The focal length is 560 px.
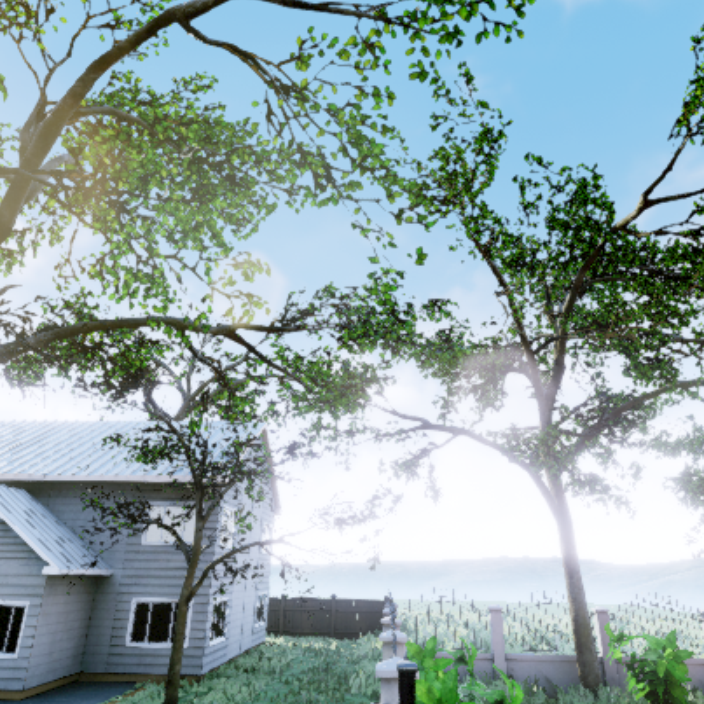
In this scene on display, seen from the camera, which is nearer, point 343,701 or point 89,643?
point 343,701

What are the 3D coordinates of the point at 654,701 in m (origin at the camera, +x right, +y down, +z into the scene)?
(7.92, 9.11, 14.85)

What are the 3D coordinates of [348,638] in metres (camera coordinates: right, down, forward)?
(-0.16, 14.72, 29.32)

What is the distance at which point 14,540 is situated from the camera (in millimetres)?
16386

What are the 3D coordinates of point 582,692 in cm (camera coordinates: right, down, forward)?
(644, 946, 1584)

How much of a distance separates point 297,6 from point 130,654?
18600 mm

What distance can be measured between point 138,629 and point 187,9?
697 inches

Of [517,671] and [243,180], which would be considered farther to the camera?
[517,671]

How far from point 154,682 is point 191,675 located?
4.13ft

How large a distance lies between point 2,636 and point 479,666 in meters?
13.7

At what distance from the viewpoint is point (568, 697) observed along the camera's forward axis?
51.9 ft

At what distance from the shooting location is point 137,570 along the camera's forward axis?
18.7 metres

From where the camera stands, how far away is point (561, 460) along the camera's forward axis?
47.8 ft

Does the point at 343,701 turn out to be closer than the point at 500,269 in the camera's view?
Yes

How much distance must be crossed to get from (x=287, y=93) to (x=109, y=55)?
279cm

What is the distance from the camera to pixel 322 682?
17.8 metres

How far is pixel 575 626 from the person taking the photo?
17.0 m

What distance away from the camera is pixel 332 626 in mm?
29502

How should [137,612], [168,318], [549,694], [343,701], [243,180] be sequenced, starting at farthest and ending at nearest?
[137,612]
[549,694]
[343,701]
[243,180]
[168,318]

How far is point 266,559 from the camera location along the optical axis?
27.0m

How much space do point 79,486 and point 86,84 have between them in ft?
50.1

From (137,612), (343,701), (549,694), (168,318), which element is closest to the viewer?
(168,318)

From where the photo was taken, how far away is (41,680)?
15755 millimetres
